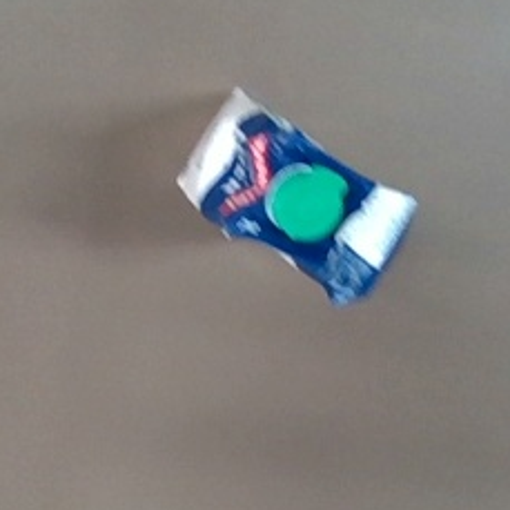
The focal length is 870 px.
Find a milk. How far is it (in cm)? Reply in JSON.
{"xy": [299, 210], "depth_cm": 40.2}
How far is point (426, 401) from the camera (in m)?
0.650
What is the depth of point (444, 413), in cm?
65.5
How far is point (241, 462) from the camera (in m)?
0.655
